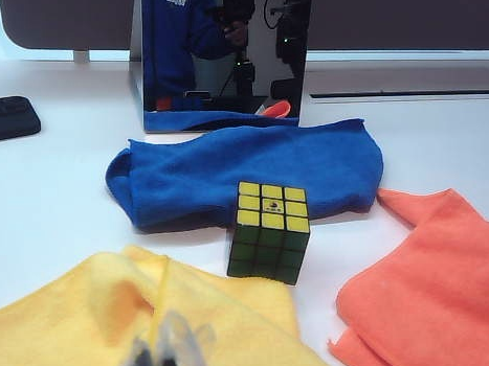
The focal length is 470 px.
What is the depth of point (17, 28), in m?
0.648
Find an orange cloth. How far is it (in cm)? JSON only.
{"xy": [435, 315], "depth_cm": 36.1}
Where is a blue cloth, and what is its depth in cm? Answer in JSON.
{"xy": [172, 187], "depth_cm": 42.5}
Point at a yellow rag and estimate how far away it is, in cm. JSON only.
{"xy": [29, 362], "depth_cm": 30.5}
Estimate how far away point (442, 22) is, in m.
0.795
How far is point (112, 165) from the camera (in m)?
0.460
